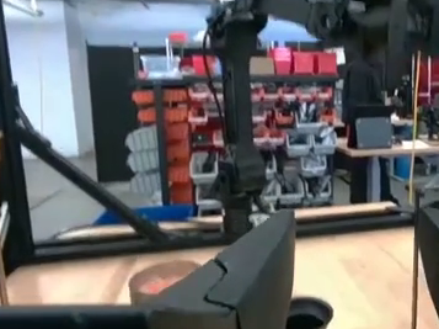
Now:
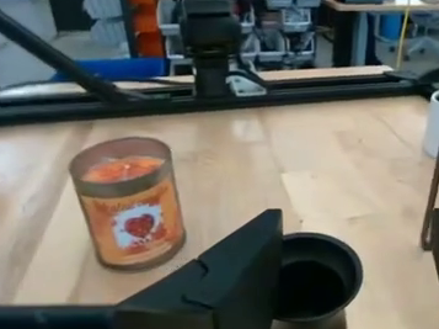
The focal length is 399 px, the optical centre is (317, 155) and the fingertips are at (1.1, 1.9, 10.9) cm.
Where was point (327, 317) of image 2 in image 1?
out of view
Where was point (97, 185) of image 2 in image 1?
[150, 295]
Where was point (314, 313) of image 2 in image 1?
out of view
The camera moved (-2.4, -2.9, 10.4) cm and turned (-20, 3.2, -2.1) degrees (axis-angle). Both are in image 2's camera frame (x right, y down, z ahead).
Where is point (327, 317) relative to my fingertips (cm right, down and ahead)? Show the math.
Same point in image 1: out of view, so can't triangulate
Depth ~ 10.7 cm
Right of the camera = (x - centre x) * depth / focal length = (327 - 317) * 10.7 / 399 = 0.3 cm
Down from the camera = (y - centre y) * depth / focal length = (317 - 155) * 10.7 / 399 = 4.3 cm
From the fingertips = (right, down, depth) - fingertips = (0.3, 4.3, 10.7) - (1.1, 1.9, 10.9) = (-0.8, 2.4, -0.2) cm
Between the fingers? no
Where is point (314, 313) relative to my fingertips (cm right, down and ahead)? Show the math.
Same point in image 1: out of view, so can't triangulate
Depth ~ 12.2 cm
Right of the camera = (x - centre x) * depth / focal length = (314 - 317) * 12.2 / 399 = -0.1 cm
Down from the camera = (y - centre y) * depth / focal length = (313 - 155) * 12.2 / 399 = 4.8 cm
From the fingertips = (right, down, depth) - fingertips = (-0.1, 4.8, 12.2) - (1.1, 1.9, 10.9) = (-1.2, 2.9, 1.3) cm
Between the fingers? no
